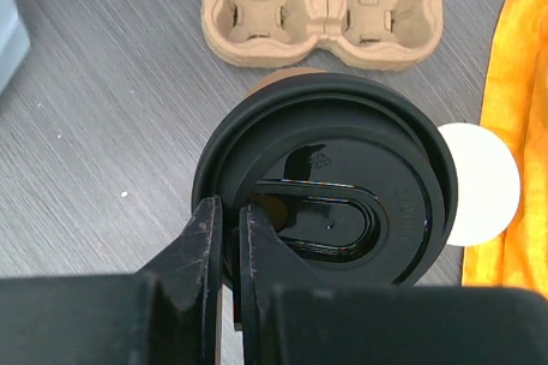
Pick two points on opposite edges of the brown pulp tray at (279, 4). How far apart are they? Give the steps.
Actual size ≈ 21.3 cm
Opposite edges: (203, 2), (442, 6)
Size in pixels = √((442 - 203)² + (6 - 2)²) = 239 px
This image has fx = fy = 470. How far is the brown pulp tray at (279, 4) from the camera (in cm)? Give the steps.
Depth = focal length · actual size / size in pixels = 470 · 21.3 / 239 = 41.9 cm
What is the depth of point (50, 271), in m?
0.424
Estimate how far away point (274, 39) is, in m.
0.440
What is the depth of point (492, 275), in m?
0.459
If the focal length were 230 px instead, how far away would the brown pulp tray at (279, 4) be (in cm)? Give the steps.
Depth = focal length · actual size / size in pixels = 230 · 21.3 / 239 = 20.5 cm
